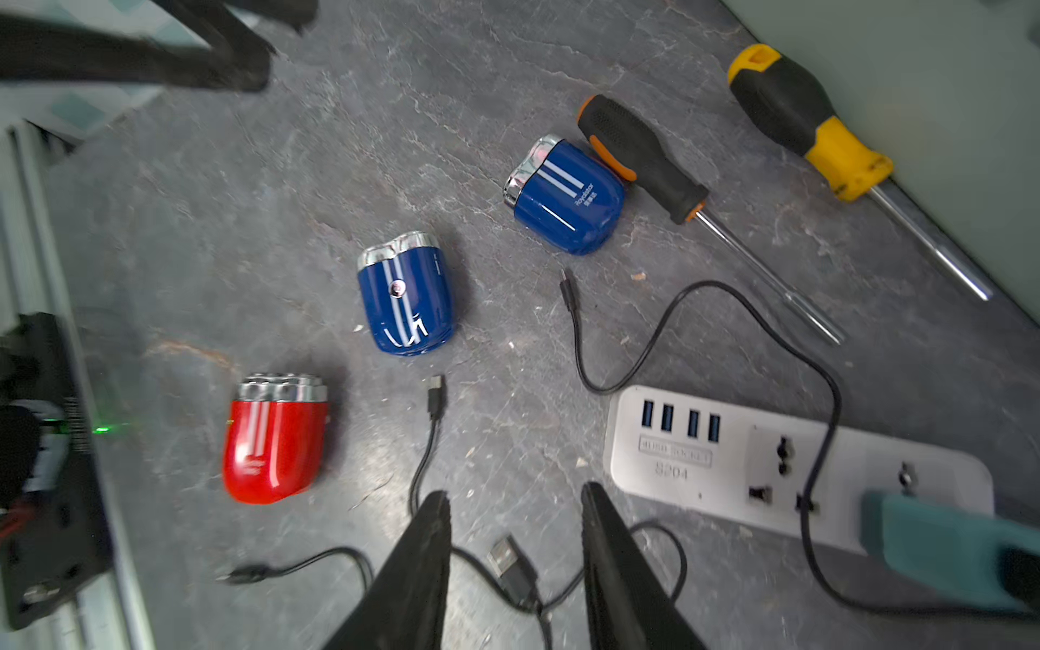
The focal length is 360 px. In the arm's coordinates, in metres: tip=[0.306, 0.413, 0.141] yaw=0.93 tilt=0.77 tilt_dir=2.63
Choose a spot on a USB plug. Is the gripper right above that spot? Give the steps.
USB plug: pixel (510, 553)
Spot straight below the gripper: (540, 475)
Gap right in the image ≈ -0.016 m
Gap up in the image ≈ -0.038 m
Image right, in the arm's axes = (cos(yaw), sin(yaw)) = (cos(0.93), sin(0.93)) = (0.598, 0.802)
Image up, in the arm's axes = (-sin(yaw), cos(yaw)) = (-0.802, 0.598)
Move = gap right · image right + gap up · image up = -0.016 · (0.598, 0.802) + (-0.038) · (-0.802, 0.598) = (0.021, -0.036) m
Target = tip + move = (0.306, 0.413) + (0.021, -0.036) = (0.327, 0.377) m
Distance to move = √(0.021² + (-0.036)²) = 0.042 m
Lined up (within 0.02 m)? 0.042 ≥ 0.02, so no
